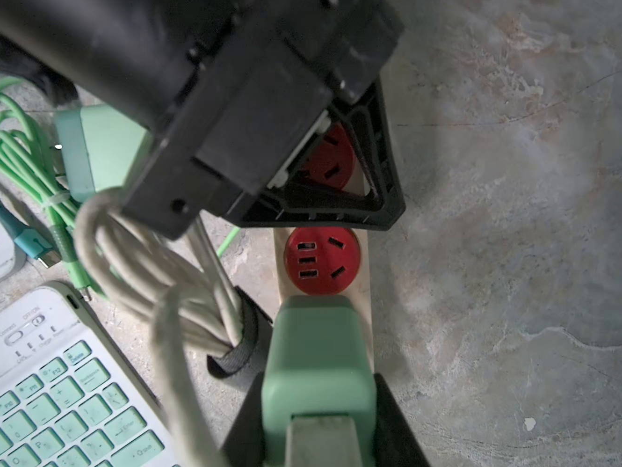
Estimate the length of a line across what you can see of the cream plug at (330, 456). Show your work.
Physical size ~ 1.4 cm
Edges: (285, 456), (361, 456)
Apparent size = 361 - 285 = 76 px
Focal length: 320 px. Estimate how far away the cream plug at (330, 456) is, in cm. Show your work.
Depth = focal length * physical size / apparent size = 320 * 1.4 / 76 = 5.9 cm
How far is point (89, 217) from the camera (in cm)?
8.5
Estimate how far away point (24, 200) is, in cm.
17.2
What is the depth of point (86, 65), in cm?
6.9
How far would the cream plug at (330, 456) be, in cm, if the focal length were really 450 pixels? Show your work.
Depth = focal length * physical size / apparent size = 450 * 1.4 / 76 = 8.3 cm
